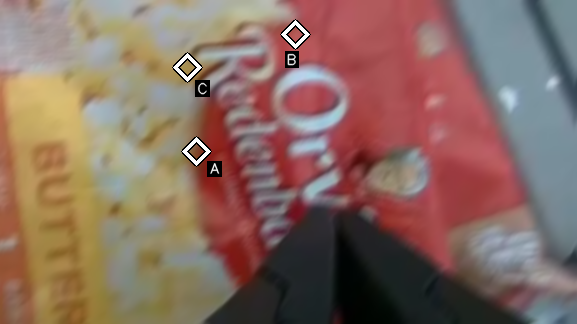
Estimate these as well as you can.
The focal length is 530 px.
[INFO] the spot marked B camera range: 11 centimeters
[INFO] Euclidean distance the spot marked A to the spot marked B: 3 centimeters
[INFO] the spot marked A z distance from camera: 10 centimeters
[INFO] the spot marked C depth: 10 centimeters
